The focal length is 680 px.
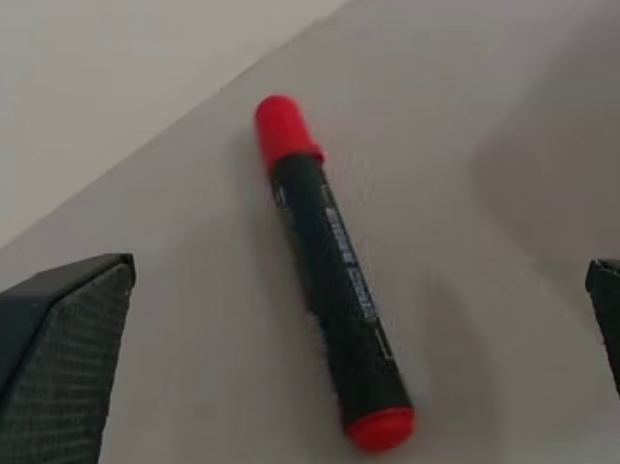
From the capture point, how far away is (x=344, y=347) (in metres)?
0.168

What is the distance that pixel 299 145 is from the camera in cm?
21.4

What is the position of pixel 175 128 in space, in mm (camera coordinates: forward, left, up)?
(243, 48, 37)

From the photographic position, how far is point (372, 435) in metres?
0.157

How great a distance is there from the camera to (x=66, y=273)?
8.8 centimetres

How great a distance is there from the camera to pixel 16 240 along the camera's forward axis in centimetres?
21.7

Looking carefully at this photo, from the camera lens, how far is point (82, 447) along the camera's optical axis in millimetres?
80

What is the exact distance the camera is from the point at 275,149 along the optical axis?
215mm

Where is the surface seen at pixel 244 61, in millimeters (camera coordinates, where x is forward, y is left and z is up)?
(263, 25, 66)

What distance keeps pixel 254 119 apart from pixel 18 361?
0.177 meters

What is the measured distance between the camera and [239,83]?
0.255 meters

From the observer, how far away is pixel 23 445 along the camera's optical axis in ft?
0.214

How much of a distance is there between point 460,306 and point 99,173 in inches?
5.05

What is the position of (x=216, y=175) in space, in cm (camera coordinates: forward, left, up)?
(22.7, 3.1, 1.9)
